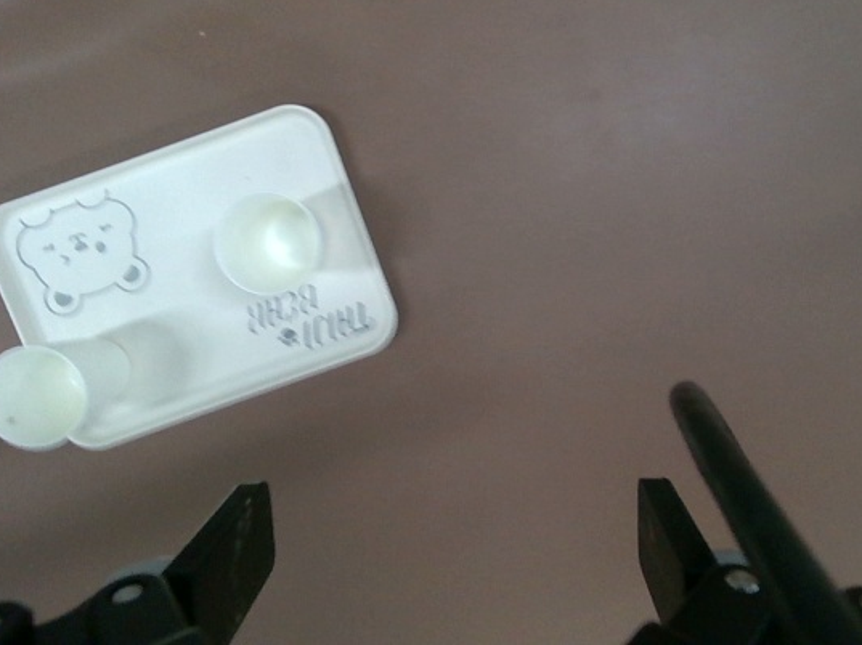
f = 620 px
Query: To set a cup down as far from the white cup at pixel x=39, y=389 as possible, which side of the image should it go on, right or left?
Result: right
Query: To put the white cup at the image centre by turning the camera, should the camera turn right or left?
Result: left
